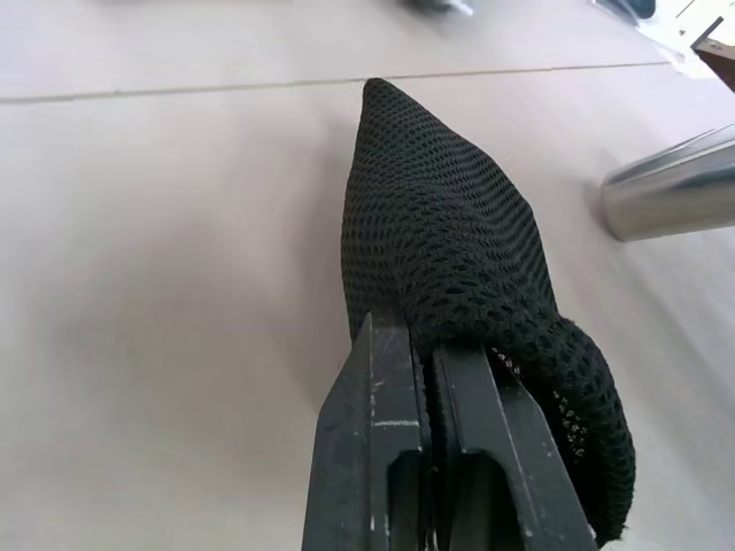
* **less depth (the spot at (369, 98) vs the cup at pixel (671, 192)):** the spot at (369, 98)
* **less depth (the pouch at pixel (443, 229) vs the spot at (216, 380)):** the pouch at pixel (443, 229)
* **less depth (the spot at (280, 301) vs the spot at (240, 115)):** the spot at (280, 301)
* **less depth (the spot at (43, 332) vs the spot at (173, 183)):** the spot at (43, 332)
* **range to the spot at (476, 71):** 29.9 cm
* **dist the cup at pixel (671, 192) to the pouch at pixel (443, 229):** 20.1 cm
